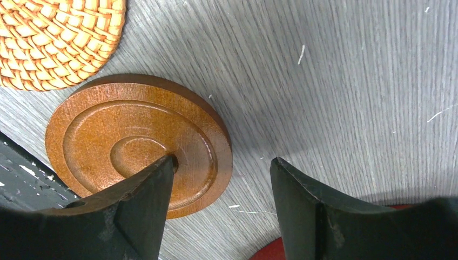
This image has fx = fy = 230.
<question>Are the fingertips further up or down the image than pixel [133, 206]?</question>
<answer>The fingertips are further up in the image.</answer>
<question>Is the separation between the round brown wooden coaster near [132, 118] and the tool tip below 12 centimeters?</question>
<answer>yes</answer>
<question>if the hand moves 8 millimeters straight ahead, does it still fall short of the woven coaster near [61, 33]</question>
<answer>yes</answer>
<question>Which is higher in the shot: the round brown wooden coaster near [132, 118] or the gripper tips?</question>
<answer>The round brown wooden coaster near [132, 118] is higher in the shot.</answer>
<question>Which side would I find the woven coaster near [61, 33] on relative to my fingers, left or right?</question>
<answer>I'm going with left.</answer>
